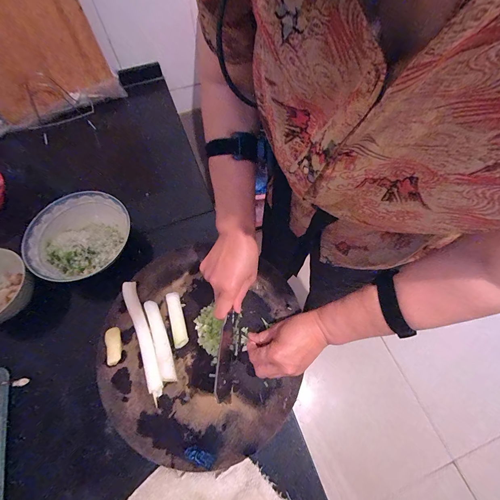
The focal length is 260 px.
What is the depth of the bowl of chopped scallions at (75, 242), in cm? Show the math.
Opposite edges: (23, 236), (129, 236)
Physical size ≈ 22.2 cm
Apparent size = 129 - 23 = 106 px
Depth = focal length * physical size / apparent size = 260 * 22.2 / 106 = 54.5 cm
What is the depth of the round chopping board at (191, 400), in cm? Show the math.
Opposite edges: (198, 243), (198, 472)
Physical size ≈ 40.3 cm
Apparent size = 472 - 243 = 229 px
Depth = focal length * physical size / apparent size = 260 * 40.3 / 229 = 45.8 cm
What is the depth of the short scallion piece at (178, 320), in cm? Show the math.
Opposite edges: (171, 292), (182, 347)
Physical size ≈ 9.8 cm
Apparent size = sqrt((182 - 171)^2 + (347 - 292)^2) = 56 px
Depth = focal length * physical size / apparent size = 260 * 9.8 / 56 = 45.5 cm
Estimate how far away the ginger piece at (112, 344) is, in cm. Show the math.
Opposite edges: (111, 327), (115, 365)
Physical size ≈ 6.5 cm
Apparent size = sqrt((115 - 111)^2 + (365 - 327)^2) = 38 px
Depth = focal length * physical size / apparent size = 260 * 6.5 / 38 = 44.5 cm
